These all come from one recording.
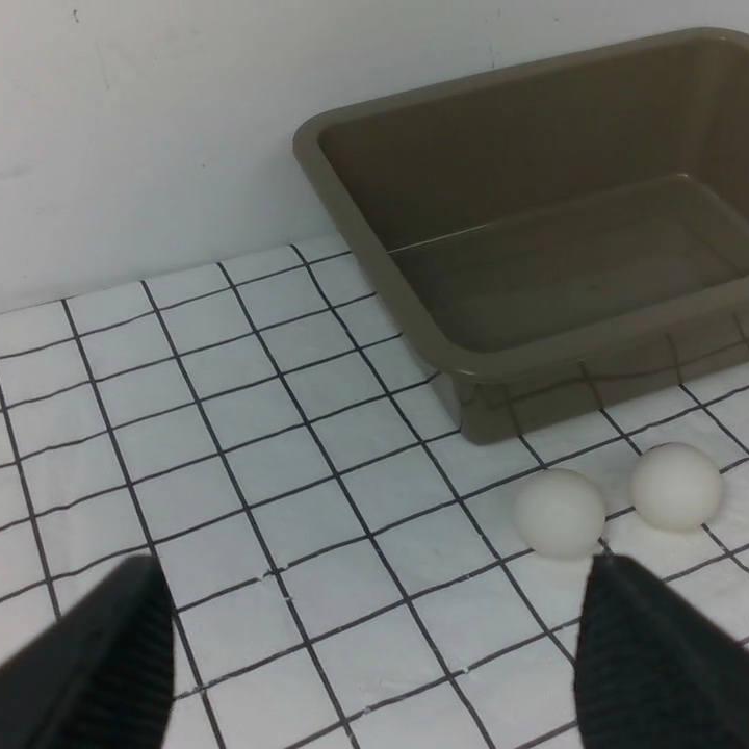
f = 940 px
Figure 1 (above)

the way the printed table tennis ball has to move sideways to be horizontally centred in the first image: left.
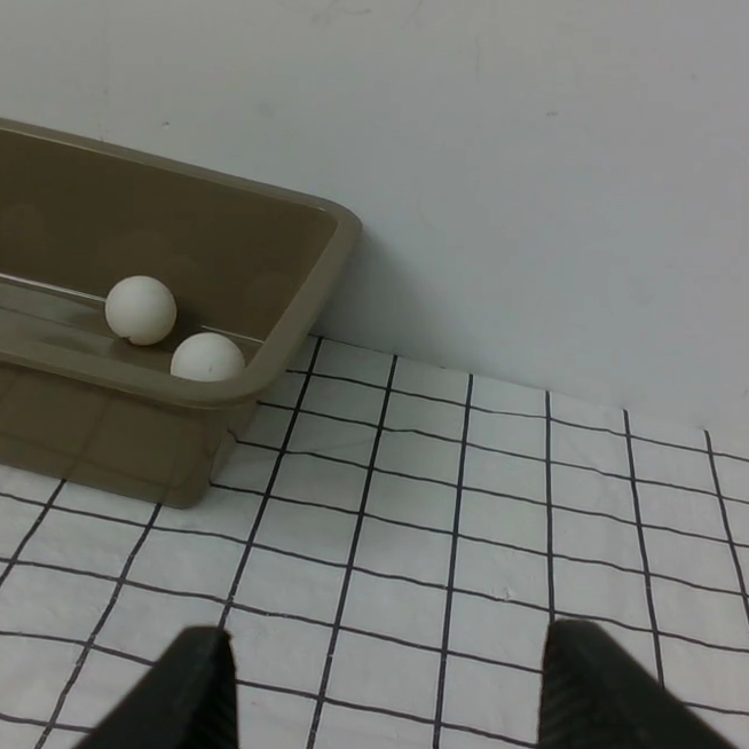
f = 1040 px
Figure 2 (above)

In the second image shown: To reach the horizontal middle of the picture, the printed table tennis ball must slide right.
